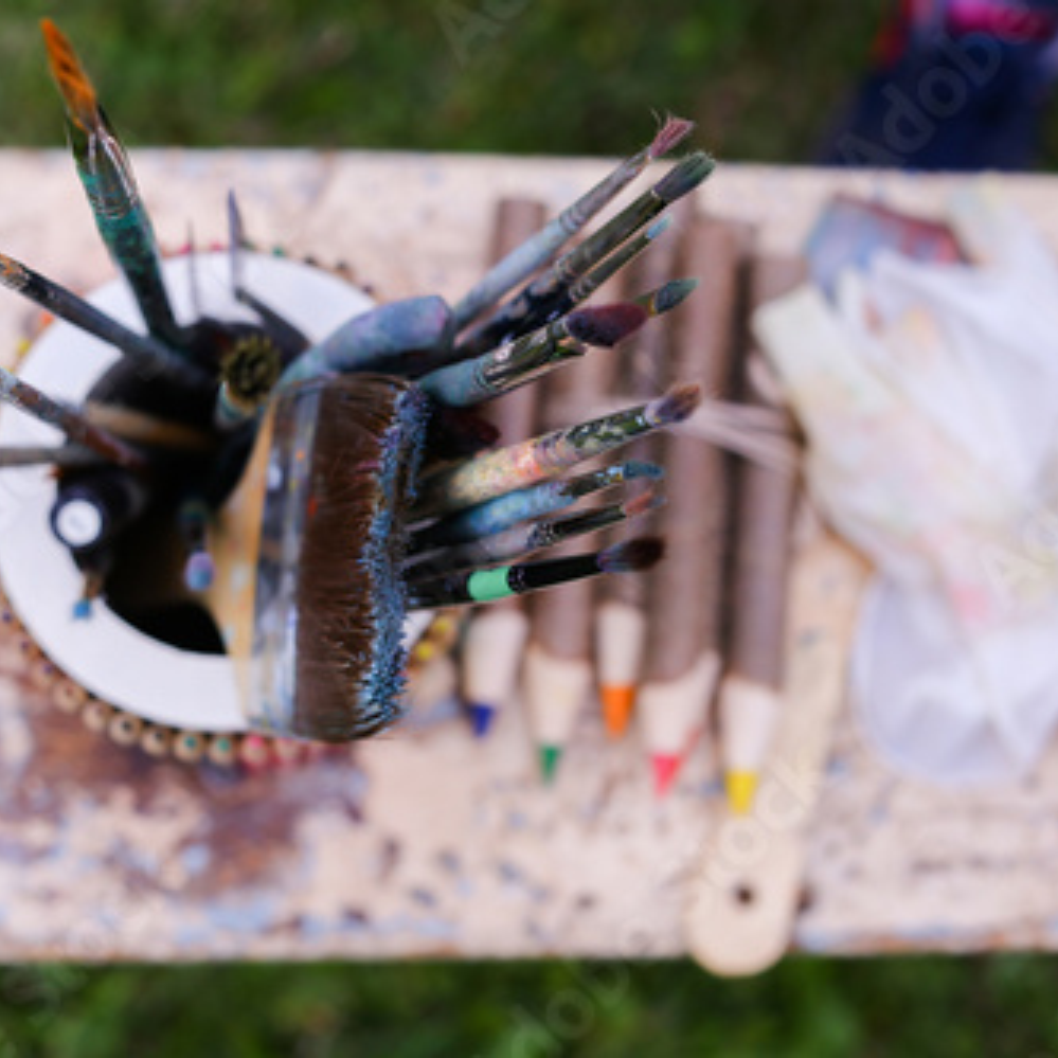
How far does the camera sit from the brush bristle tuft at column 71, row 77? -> In this image, the depth of the brush bristle tuft at column 71, row 77 is roughly 38.6 cm.
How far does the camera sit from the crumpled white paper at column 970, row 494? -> In this image, the depth of the crumpled white paper at column 970, row 494 is roughly 58.8 cm.
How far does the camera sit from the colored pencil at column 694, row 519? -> In this image, the depth of the colored pencil at column 694, row 519 is roughly 57.0 cm.
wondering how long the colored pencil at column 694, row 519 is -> The longest measurement of the colored pencil at column 694, row 519 is around 17.1 cm.
